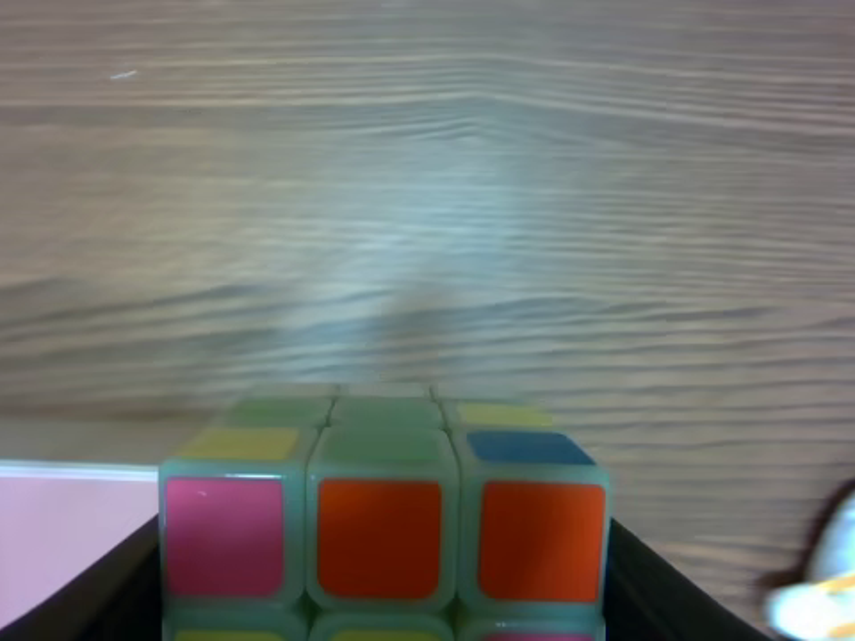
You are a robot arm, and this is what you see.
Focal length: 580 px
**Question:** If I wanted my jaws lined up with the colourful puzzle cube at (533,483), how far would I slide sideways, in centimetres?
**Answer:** 1.9 cm to the right

